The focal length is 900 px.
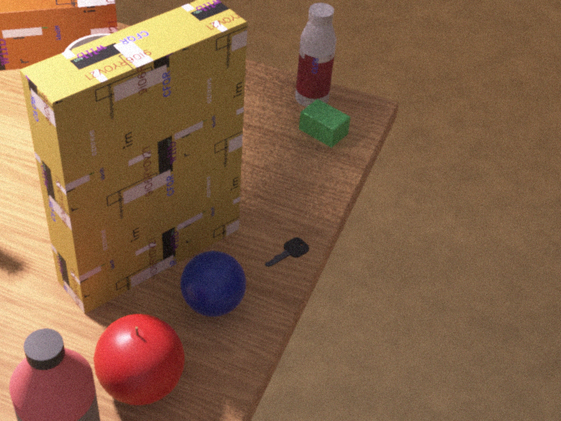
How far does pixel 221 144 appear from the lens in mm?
893

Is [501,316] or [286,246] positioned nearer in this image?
[286,246]

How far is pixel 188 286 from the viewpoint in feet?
2.904

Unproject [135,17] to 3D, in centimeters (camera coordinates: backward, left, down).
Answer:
(-240.5, 39.0, -51.8)

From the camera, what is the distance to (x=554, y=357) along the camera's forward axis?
1.711m

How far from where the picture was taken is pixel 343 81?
2264 millimetres

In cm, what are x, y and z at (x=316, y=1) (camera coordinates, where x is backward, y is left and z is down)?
(-251.1, -10.1, -58.3)

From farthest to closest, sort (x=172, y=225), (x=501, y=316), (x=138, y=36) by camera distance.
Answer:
(x=501, y=316) → (x=172, y=225) → (x=138, y=36)

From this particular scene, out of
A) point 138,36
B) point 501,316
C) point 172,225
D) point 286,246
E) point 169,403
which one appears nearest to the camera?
point 138,36

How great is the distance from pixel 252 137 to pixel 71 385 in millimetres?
495

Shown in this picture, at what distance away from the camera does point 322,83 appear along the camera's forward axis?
114.1cm

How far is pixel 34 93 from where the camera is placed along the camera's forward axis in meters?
0.738

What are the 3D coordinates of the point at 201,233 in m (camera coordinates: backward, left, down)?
(-0.963, 0.085, 0.025)

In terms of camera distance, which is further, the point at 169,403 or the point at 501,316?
the point at 501,316

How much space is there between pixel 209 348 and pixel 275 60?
1.510 meters

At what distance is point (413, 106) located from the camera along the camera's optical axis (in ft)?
7.254

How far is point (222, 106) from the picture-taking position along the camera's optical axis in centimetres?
85.8

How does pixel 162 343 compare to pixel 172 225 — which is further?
pixel 172 225

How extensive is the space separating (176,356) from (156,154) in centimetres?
18.8

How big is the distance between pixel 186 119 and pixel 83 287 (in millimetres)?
200

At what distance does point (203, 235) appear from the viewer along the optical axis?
38.12 inches

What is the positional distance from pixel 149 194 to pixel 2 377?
8.87 inches

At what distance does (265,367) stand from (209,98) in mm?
268
